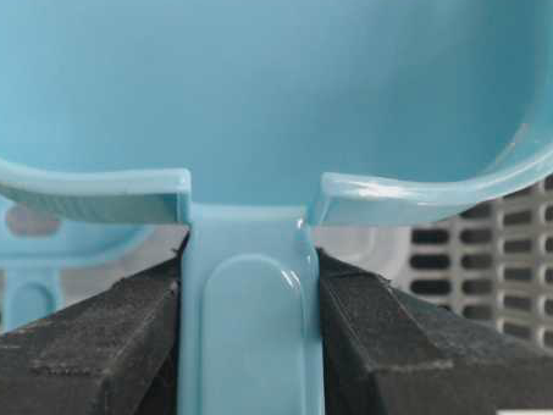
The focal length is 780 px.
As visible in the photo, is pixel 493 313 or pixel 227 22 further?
pixel 493 313

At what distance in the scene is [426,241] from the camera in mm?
429

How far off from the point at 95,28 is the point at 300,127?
0.052 metres

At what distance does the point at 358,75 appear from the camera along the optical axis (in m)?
0.181

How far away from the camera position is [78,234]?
0.338m

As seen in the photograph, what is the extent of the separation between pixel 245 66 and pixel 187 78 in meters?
0.014

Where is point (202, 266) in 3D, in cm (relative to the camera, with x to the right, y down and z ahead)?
(-1.3, 1.0, 13.2)

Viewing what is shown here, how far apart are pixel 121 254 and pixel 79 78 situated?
0.557 feet

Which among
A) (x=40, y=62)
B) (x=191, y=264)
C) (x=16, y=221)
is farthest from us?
(x=16, y=221)

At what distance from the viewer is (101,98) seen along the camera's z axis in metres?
0.177

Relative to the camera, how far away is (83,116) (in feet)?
0.578

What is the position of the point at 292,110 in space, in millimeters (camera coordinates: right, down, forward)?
(4, -22, 179)

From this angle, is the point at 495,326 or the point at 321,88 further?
the point at 495,326

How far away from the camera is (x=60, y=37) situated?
0.177 metres

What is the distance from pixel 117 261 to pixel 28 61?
0.175 metres

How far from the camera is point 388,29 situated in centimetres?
18.2

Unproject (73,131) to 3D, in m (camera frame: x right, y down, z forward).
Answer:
(-0.046, -0.017, 0.176)

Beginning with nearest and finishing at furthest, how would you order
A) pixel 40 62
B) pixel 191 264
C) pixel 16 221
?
pixel 191 264 < pixel 40 62 < pixel 16 221

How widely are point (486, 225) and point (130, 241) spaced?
0.653 ft

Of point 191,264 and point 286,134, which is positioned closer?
point 191,264

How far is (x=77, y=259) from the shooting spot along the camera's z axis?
0.333 meters

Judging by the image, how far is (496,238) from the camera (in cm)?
41.8
